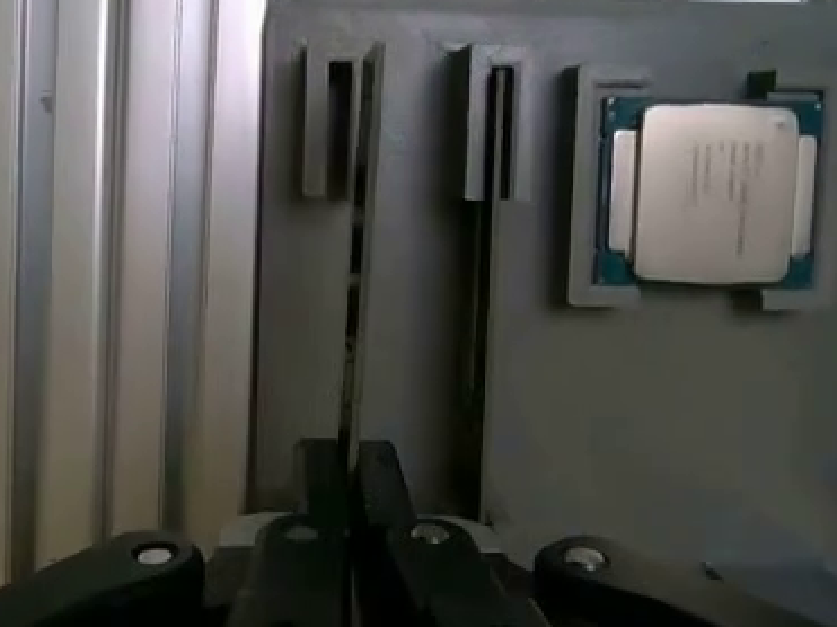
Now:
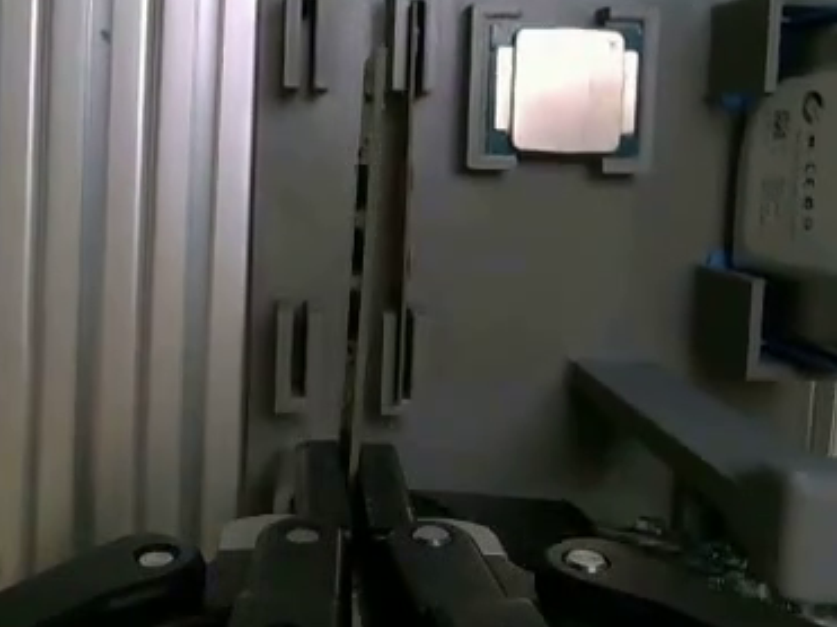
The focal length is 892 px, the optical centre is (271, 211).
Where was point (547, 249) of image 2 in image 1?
[675, 411]
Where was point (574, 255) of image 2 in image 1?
[713, 420]
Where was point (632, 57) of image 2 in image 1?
[808, 144]
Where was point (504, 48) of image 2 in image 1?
[623, 132]
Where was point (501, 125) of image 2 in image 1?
[618, 244]
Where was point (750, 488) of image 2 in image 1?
out of view
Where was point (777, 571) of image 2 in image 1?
out of view
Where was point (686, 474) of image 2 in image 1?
out of view
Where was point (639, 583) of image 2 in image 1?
on the gripper
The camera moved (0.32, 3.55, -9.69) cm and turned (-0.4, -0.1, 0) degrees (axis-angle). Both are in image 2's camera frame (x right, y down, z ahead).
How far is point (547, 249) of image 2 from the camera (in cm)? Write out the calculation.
In image 1: (675, 411)
Lens distortion: small
With the camera's turn undone = (675, 411) rotated by (0.4, 0.1, 0) degrees = (676, 405)
Shift in y = 405 - 249 = 156 px
Pixels from centre = 405 - 211 = 194 px
Depth = (focal length × move down - pixels from centre × move ahead) / shift = (892 × 3.55 - 194 × (-9.69)) / 156 = (3166.6 - (-1879.86)) / 156 = 5046.46 / 156 = 32.3 cm
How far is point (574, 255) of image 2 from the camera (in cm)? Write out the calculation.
In image 1: (713, 420)
Lens distortion: small
With the camera's turn undone = (713, 420) rotated by (0.4, 0.1, 0) degrees = (714, 414)
Shift in y = 414 - 255 = 159 px
Pixels from centre = 414 - 211 = 203 px
Depth = (focal length × move down - pixels from centre × move ahead) / shift = (892 × 3.55 - 203 × (-9.69)) / 159 = (3166.6 - (-1967.07)) / 159 = 5133.67 / 159 = 32.3 cm
